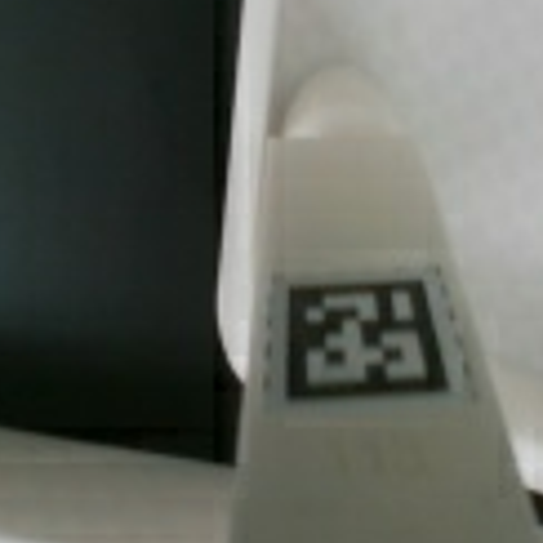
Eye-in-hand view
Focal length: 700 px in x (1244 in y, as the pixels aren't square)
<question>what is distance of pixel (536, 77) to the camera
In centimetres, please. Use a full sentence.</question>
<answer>In this image, the depth of pixel (536, 77) is roughly 17.0 cm.</answer>
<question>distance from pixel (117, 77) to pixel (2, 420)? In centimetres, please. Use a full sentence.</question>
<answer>Measured point to point, pixel (117, 77) and pixel (2, 420) are 6.6 cm apart.</answer>
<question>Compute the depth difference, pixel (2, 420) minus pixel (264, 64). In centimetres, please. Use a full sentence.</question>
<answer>Subtracting the depth of pixel (264, 64) from that of pixel (2, 420) gives 3.6 cm.</answer>
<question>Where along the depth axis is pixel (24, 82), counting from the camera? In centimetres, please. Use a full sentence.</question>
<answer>Looking through the camera, pixel (24, 82) is about 18.4 cm away.</answer>
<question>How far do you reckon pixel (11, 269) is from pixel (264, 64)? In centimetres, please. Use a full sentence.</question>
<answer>The 3D distance between pixel (11, 269) and pixel (264, 64) comes to 7.8 cm.</answer>
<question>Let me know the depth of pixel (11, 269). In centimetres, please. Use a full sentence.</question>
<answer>Pixel (11, 269) lies at roughly 19.4 cm from the camera.</answer>
